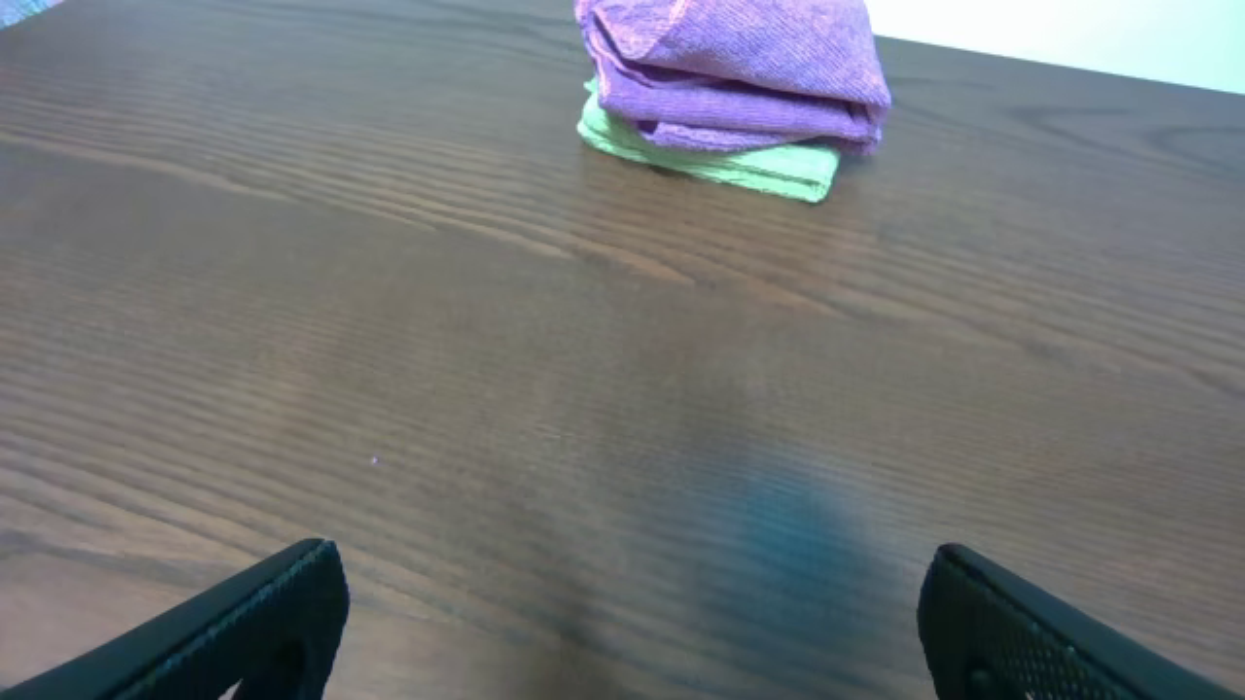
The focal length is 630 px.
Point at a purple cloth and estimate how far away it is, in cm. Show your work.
Pixel: (732, 74)
Edge pixels: (598, 75), (882, 75)
Apparent size = 882 - 598 = 284 px
Actual size ≈ 14.3 cm
Depth = focal length · actual size / apparent size = 630 · 14.3 / 284 = 31.7 cm
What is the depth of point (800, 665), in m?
0.201
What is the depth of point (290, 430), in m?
0.245
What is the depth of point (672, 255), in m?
0.327
